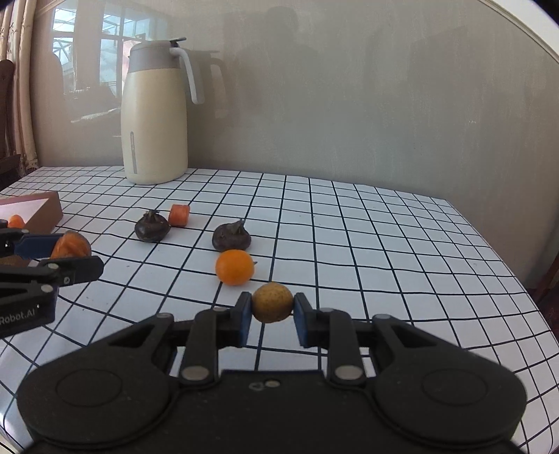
Q: I'm trying to figure out if the spot at (163, 135) or the spot at (342, 324) is closer to the camera. Which? Return JSON.
A: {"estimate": "spot at (342, 324)"}
Q: please estimate depth for the spot at (261, 151)
In cm, please. Return JSON.
A: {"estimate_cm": 53.1}
Q: Please report the distance between the lens and the spot at (168, 194). In cm, please. Return JSON.
A: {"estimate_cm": 41.7}
Q: what depth is the spot at (454, 144) at
In cm, please. Return JSON.
A: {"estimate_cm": 46.2}
Q: how far away is the spot at (335, 260) from the camera in this shot
In cm, please. Return JSON.
A: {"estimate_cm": 29.9}
Q: Depth of the spot at (370, 218) from the viewer? In cm, please. Return JSON.
A: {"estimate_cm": 39.6}
Q: Length of the straight line joining the spot at (163, 135) and the spot at (370, 218)? In cm, please. Return JSON.
A: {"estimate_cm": 38.0}
